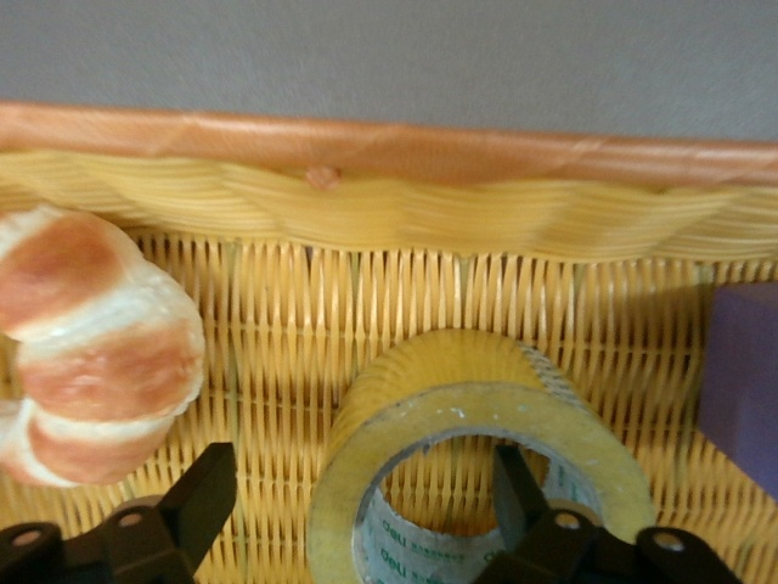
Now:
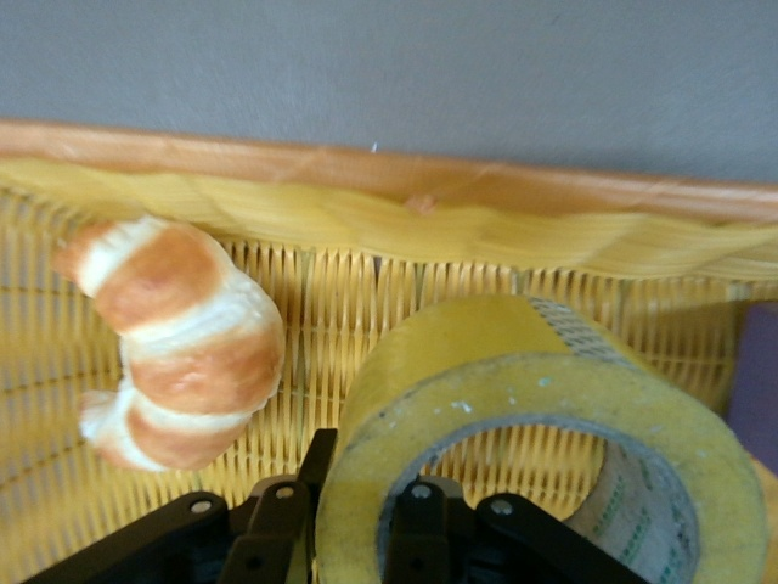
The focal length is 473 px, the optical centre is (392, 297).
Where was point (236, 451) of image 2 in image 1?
[168, 462]
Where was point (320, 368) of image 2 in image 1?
[253, 369]
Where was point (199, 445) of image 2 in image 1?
[106, 457]
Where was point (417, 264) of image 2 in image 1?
[351, 254]
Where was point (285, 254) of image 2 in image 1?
[208, 247]
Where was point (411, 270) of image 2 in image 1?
[345, 260]
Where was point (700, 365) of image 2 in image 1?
[666, 356]
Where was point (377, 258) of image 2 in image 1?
[308, 248]
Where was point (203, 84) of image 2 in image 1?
[110, 63]
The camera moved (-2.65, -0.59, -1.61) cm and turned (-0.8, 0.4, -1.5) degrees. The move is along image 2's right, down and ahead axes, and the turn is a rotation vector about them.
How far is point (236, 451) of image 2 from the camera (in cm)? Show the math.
Same point in image 1: (168, 462)
Lens distortion: small
Corrected for the turn = (168, 462) rotated by (0.8, -0.4, 1.5) degrees = (161, 449)
Parallax in x = 161 - 236 = -75 px
Pixels from centre = 161 - 392 = -231 px
Depth = (focal length · move right - pixels from centre · move ahead) / parallax = (473 · (-2.65) - (-231) · (-1.61)) / (-75) = (-1253.45 - 371.91) / (-75) = -1625.36 / (-75) = 21.7 cm
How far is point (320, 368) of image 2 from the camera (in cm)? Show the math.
Same point in image 1: (253, 369)
Lens distortion: small
Corrected for the turn = (253, 369) rotated by (0.8, -0.4, 1.5) degrees = (248, 359)
Parallax in x = 248 - 320 = -72 px
Pixels from centre = 248 - 392 = -144 px
Depth = (focal length · move right - pixels from centre · move ahead) / parallax = (473 · (-2.65) - (-144) · (-1.61)) / (-72) = (-1253.45 - 231.84) / (-72) = -1485.29 / (-72) = 20.6 cm
